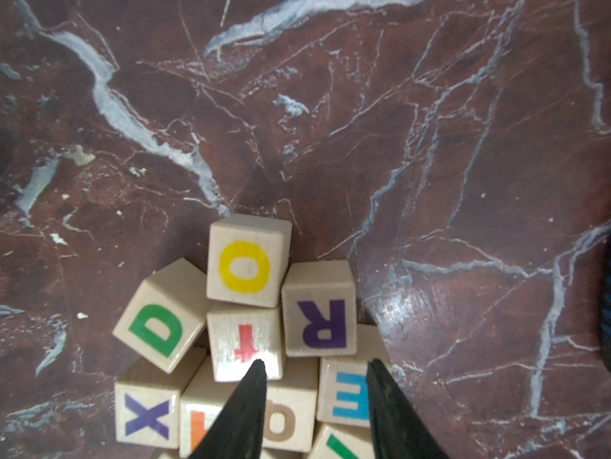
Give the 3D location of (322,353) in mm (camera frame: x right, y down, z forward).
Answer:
(7, 48, 109)

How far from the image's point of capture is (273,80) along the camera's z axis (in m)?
0.119

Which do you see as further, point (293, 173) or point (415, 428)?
point (293, 173)

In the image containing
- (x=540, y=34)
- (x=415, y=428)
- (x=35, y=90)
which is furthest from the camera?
(x=35, y=90)

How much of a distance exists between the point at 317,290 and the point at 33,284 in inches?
6.19

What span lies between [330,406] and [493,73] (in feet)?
0.509

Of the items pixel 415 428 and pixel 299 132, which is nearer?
pixel 415 428

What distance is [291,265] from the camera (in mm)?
129

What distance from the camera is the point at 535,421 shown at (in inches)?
5.44

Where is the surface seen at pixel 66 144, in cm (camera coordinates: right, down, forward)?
(-11.8, -3.9, 13.1)

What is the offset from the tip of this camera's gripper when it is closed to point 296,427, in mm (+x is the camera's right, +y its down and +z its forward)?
(-8, 32, 19)

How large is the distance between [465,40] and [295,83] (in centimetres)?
7.7

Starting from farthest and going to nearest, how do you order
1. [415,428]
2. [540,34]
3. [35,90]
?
[35,90] → [540,34] → [415,428]

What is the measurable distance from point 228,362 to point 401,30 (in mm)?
154

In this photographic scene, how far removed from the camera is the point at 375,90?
0.116 meters

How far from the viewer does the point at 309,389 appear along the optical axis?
0.112 m

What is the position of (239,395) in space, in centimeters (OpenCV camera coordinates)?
(-1.9, 4.5, 7.7)

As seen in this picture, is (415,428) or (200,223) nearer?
(415,428)

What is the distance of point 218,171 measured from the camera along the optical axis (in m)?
0.128

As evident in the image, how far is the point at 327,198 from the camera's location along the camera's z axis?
12.6 cm

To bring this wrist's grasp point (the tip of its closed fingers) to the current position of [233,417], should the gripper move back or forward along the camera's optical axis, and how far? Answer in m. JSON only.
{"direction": "back", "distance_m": 0.027}

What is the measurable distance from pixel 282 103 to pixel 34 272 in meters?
0.156

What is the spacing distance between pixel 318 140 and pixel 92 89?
0.110 meters

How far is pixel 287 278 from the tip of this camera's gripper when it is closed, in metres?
0.036

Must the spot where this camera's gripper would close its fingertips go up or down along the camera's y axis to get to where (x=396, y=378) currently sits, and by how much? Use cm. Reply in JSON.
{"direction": "down", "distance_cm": 2.6}

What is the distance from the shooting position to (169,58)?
4.74 inches

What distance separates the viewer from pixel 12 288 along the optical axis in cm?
14.7
